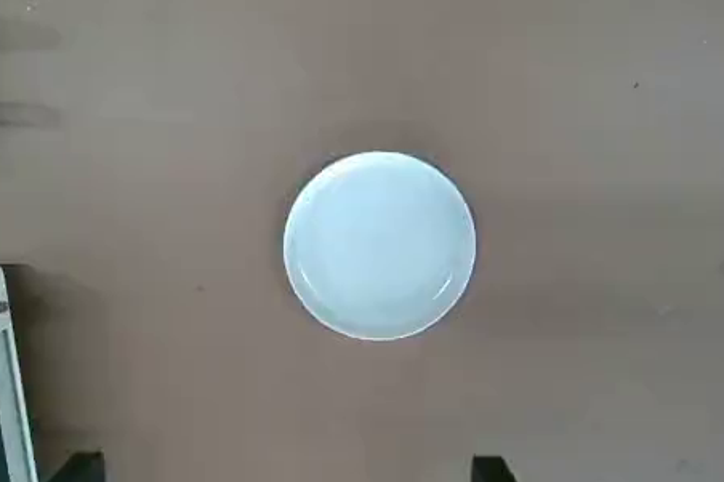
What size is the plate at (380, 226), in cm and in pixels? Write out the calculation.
Actual size ≈ 18.4 cm
Opposite edges: (284, 246), (474, 246)
Size in pixels = 474 − 284 = 190 px
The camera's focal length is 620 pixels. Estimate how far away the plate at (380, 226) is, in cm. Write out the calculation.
Distance = focal length × actual size / size in pixels = 620 × 18.4 / 190 = 60.0 cm
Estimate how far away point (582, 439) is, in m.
0.652
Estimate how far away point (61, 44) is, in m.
0.590
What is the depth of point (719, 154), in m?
0.592
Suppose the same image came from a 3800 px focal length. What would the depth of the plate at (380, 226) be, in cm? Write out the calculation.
Distance = focal length × actual size / size in pixels = 3800 × 18.4 / 190 = 368.0 cm
